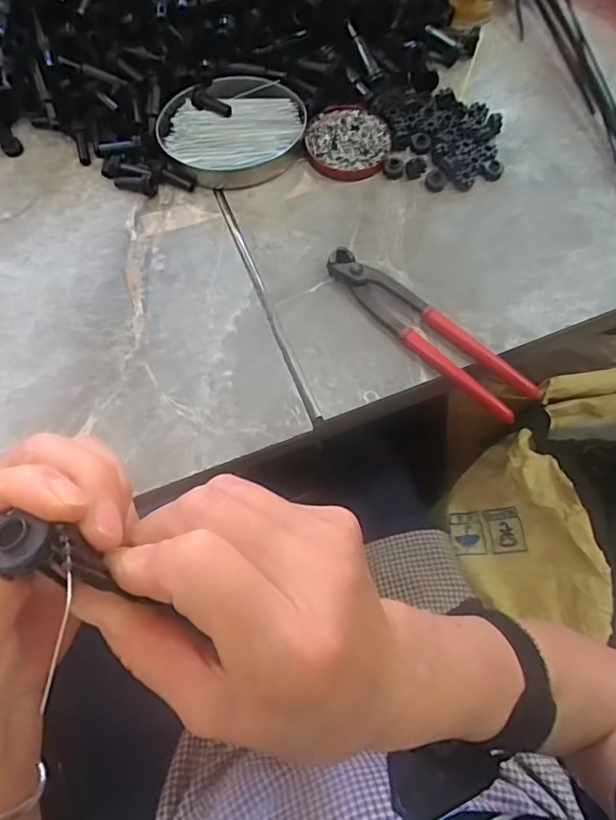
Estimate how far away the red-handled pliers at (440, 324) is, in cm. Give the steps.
Edges: (336, 249), (531, 399)
Real size across the line of sight ≈ 20.7 cm
Size in pixels = sqrt((531 - 336)^2 + (399 - 249)^2) = 246 px
Focal length ≈ 510 px
Distance = focal length * real size / size in pixels = 510 * 20.7 / 246 = 42.9 cm
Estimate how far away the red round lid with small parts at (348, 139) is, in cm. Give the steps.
Edges: (304, 144), (391, 144)
Real size across the line of sight ≈ 8.4 cm
Size in pixels = 391 - 304 = 87 px
Distance = focal length * real size / size in pixels = 510 * 8.4 / 87 = 49.2 cm
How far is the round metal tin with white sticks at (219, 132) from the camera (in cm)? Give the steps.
Edges: (154, 129), (305, 129)
Real size across the line of sight ≈ 14.3 cm
Size in pixels = 305 - 154 = 151 px
Distance = focal length * real size / size in pixels = 510 * 14.3 / 151 = 48.3 cm
